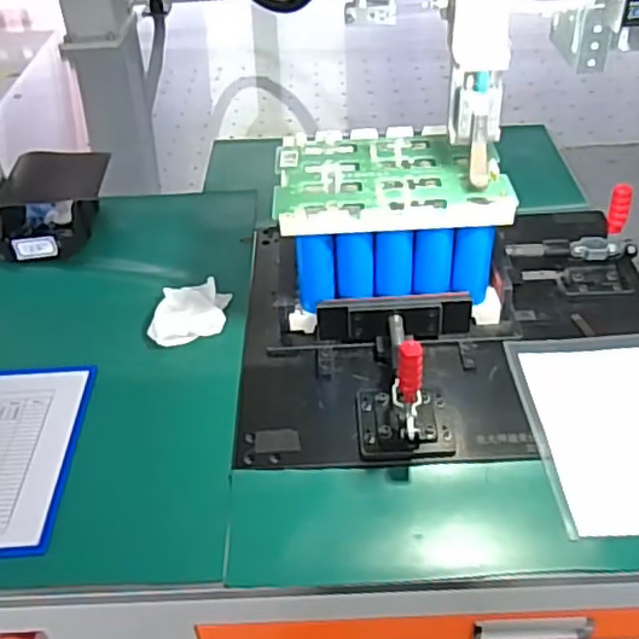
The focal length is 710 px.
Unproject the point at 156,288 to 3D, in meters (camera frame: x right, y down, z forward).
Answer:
(-0.202, -0.041, 0.877)

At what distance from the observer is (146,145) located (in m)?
1.68

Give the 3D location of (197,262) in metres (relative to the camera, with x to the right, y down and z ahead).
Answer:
(-0.158, -0.076, 0.918)

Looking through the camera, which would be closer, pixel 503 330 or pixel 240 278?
pixel 503 330

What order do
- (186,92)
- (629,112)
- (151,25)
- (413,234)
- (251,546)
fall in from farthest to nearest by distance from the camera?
(151,25) → (186,92) → (629,112) → (413,234) → (251,546)

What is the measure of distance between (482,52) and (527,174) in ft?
1.38

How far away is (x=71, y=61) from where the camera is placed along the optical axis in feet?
5.02

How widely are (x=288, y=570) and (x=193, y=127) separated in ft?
2.70

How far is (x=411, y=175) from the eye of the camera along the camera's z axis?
2.498 feet

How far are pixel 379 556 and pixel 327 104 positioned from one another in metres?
0.87

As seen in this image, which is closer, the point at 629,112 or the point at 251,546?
the point at 251,546

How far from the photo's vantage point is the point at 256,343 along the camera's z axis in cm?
81.1

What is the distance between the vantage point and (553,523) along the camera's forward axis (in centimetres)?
63.8

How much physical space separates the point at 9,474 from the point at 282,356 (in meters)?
0.29

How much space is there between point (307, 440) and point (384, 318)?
15.4 cm

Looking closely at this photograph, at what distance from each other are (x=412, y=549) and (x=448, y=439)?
10.9 cm

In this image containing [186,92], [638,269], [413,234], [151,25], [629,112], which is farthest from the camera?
[151,25]

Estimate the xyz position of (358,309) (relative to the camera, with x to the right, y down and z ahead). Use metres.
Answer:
(0.042, -0.012, 0.769)

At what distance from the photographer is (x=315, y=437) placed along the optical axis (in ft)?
2.33

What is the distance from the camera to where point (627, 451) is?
68.4 centimetres

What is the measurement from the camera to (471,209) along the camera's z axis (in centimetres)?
70.0

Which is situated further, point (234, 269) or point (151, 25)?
point (151, 25)

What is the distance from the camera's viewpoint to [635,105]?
1.21m
